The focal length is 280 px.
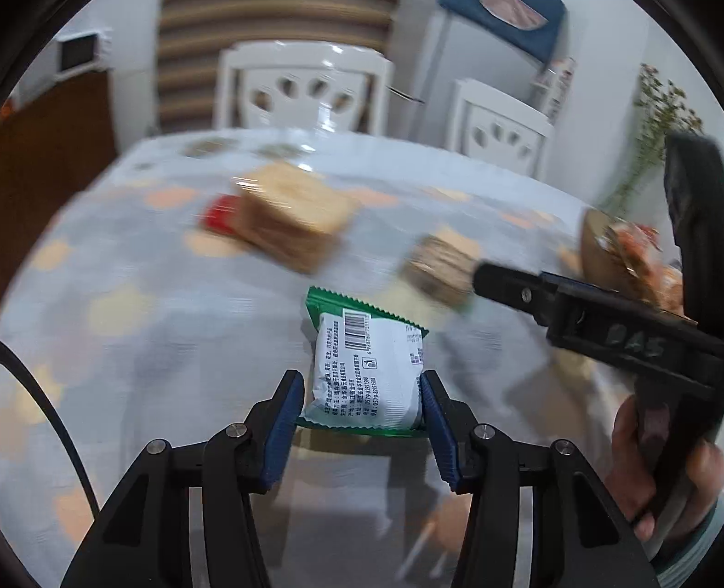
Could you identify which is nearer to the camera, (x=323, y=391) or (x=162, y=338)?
(x=323, y=391)

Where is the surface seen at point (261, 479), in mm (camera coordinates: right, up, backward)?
(-26, -47, -58)

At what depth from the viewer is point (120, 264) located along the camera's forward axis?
0.15 metres

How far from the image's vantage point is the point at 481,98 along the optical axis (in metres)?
0.51

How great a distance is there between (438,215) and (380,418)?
21.7cm

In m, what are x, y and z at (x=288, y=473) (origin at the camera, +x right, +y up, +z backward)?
(-0.032, -0.078, -0.103)

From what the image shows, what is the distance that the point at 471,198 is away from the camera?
0.34 metres

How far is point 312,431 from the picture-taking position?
118mm

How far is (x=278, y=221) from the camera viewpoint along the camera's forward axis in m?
0.17

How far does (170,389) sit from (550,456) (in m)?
0.16

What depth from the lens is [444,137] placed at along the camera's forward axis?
0.58 m

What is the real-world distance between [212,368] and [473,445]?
0.12 m

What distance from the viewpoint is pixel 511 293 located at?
0.398 feet

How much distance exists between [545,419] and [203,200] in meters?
0.32

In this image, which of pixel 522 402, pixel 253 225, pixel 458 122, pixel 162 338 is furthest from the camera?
pixel 458 122

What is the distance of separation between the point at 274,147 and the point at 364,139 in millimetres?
158

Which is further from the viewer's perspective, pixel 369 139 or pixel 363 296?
pixel 369 139

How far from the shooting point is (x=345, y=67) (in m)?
0.46

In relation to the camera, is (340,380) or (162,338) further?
(162,338)

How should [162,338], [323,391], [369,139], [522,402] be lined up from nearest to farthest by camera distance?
[323,391] < [162,338] < [522,402] < [369,139]

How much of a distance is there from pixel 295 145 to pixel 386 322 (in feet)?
1.11

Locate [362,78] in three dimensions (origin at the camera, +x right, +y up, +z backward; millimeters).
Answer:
(2, 471, -487)

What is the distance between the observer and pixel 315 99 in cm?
49.7
